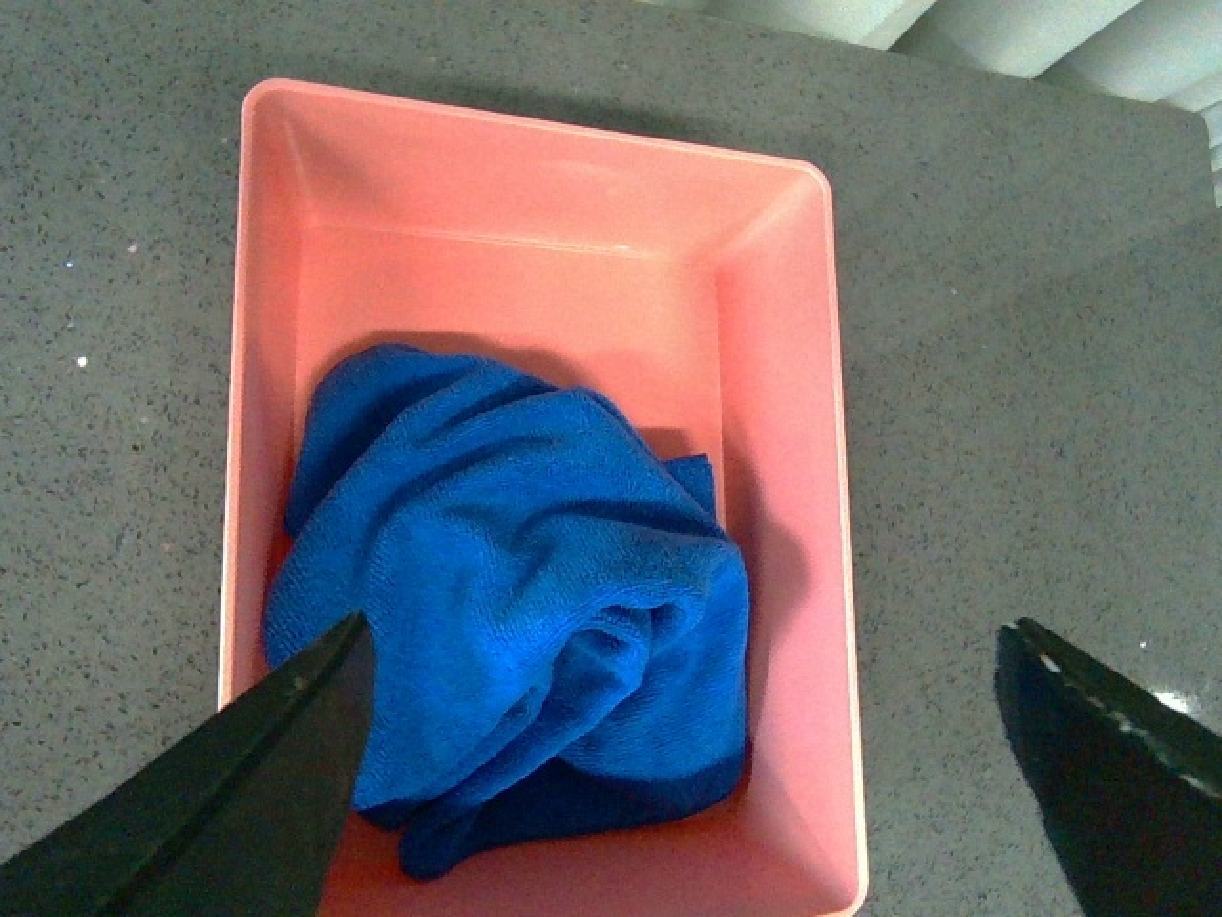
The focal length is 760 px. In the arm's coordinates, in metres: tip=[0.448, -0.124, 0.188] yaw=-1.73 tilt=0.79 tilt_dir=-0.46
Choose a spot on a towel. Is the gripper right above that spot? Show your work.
Towel: pixel (545, 574)
Where the gripper would land: (468, 638)
Gap right in the image ≈ 0.029 m
Gap up in the image ≈ 0.027 m
Image right, in the arm's axes = (cos(yaw), sin(yaw)) = (cos(-1.73), sin(-1.73)) = (-0.159, -0.987)
Image up, in the arm's axes = (-sin(yaw), cos(yaw)) = (0.987, -0.159)
Move = gap right · image right + gap up · image up = 0.029 · (-0.159, -0.987) + 0.027 · (0.987, -0.159) = (0.022, -0.033) m
Goal = tip + move = (0.448, -0.124) + (0.022, -0.033) = (0.470, -0.157) m
Length of the move = √(0.022² + (-0.033)²) = 0.040 m
Lined up (within 0.02 m)? 0.040 ≥ 0.02, so no
